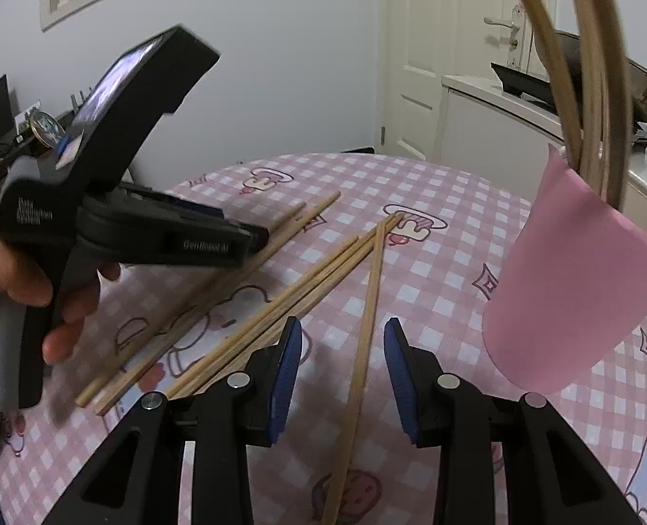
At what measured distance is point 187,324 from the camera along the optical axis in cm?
16.6

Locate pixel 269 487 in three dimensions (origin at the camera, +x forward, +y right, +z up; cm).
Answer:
(10.1, -2.5, -10.0)

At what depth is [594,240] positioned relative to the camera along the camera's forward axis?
0.07 meters

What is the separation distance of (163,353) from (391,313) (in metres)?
0.14

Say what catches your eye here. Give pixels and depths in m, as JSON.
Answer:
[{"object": "single chopstick", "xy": [367, 323], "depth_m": 0.159}, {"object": "pink cup", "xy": [577, 294], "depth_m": 0.079}]

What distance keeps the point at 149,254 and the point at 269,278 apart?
0.10m

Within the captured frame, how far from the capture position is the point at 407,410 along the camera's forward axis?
75 mm

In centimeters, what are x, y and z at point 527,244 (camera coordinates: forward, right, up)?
(10.6, 8.8, 0.7)

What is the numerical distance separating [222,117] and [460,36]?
1.13 metres

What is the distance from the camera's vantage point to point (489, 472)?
4.3 centimetres

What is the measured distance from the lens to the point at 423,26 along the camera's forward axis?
0.90 metres

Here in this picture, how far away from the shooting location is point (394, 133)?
1439 millimetres

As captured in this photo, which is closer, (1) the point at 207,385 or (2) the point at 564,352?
(2) the point at 564,352

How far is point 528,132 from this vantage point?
311 mm

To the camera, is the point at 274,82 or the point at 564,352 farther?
the point at 274,82

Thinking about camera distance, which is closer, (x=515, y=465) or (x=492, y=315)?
(x=515, y=465)

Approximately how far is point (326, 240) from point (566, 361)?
0.563 feet

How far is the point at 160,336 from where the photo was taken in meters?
0.16
